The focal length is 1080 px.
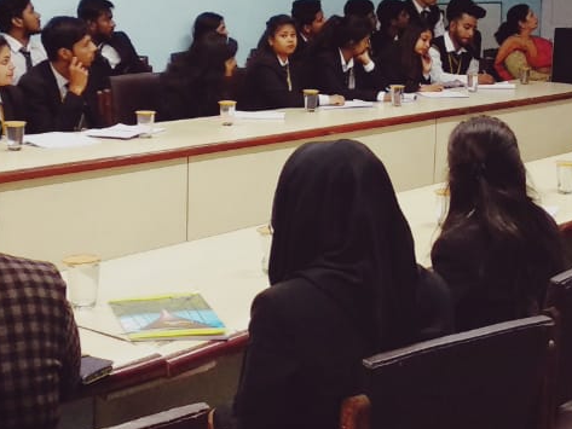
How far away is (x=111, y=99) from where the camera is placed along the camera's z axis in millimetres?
5247

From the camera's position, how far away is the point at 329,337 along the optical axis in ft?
6.10

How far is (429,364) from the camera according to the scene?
1694 millimetres

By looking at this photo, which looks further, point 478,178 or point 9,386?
point 478,178

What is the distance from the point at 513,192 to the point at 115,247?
2303 mm

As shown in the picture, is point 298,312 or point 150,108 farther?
point 150,108

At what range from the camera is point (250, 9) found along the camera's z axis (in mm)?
7599

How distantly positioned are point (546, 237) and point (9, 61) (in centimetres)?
300

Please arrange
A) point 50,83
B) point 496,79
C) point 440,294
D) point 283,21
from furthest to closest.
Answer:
1. point 496,79
2. point 283,21
3. point 50,83
4. point 440,294

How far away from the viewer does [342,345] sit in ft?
6.15

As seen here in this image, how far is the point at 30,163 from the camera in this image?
4.08 meters

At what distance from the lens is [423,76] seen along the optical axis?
725 centimetres

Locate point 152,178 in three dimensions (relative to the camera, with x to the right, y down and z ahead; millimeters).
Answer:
(-539, -151, 4442)

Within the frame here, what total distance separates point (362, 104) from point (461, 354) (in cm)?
413

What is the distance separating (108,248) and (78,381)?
2.46 meters

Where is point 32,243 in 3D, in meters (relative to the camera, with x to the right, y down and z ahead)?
(-0.94, 0.10, 4.10)

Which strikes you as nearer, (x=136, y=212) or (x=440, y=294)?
(x=440, y=294)

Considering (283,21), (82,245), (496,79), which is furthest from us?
(496,79)

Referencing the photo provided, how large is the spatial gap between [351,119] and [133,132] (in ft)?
3.82

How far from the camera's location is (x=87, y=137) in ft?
15.3

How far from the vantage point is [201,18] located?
6.93m

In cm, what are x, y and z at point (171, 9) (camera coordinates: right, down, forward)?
(-76, -136, 709)

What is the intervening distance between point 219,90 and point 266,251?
3.16 meters
